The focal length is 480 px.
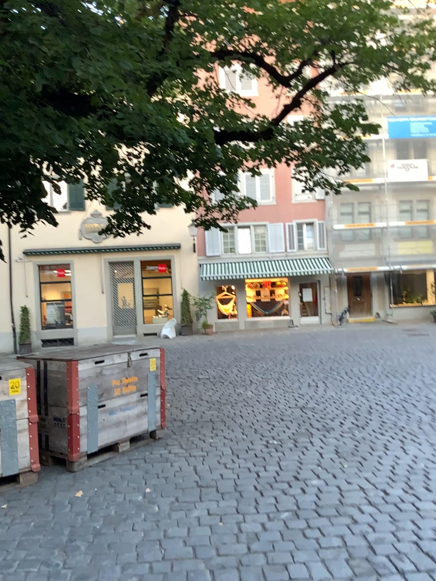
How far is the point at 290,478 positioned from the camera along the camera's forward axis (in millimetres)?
3678

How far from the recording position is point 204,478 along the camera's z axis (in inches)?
147

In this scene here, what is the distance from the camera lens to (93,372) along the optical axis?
4.34 m

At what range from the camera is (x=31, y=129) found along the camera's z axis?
4.02 metres

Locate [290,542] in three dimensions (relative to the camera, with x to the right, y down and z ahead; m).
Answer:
(0.43, 1.49, 2.78)

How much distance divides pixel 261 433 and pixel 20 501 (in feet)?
7.52

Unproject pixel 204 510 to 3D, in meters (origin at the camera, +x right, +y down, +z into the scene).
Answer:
(-0.08, 1.51, 3.21)

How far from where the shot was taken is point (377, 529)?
2.89 metres

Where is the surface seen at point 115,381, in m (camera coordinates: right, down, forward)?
(-0.96, 0.93, 4.59)

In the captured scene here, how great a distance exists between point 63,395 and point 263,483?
187cm

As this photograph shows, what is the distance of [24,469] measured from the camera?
380cm

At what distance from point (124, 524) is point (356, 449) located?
218cm

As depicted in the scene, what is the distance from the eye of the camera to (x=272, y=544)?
2.77m

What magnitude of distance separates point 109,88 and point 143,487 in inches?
118

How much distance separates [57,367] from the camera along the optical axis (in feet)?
14.0

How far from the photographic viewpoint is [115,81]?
11.7ft
